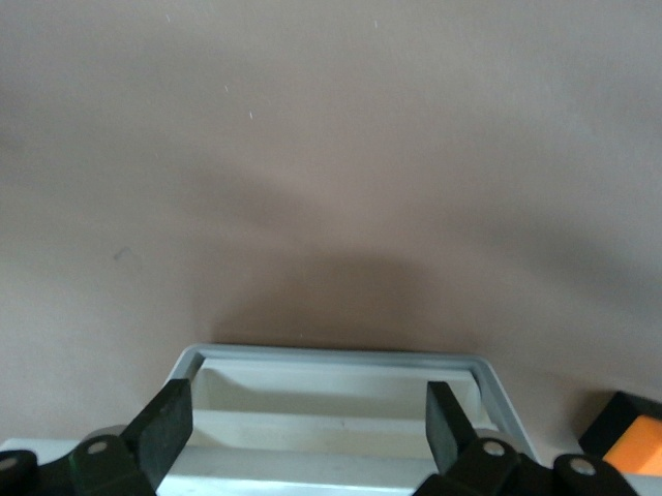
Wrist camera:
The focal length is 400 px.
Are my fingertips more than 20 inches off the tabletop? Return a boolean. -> false
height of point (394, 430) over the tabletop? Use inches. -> ~4 inches
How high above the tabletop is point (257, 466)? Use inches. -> ~6 inches
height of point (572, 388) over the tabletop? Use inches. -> ~0 inches
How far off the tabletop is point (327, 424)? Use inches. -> ~4 inches
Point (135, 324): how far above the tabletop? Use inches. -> ~0 inches
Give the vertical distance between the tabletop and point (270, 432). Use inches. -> ~4 inches
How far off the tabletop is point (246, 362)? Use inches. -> ~1 inch
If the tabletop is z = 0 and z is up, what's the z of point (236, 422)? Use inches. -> ~4 inches
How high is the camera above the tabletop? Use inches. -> ~12 inches
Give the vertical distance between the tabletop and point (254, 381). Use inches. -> ~1 inch
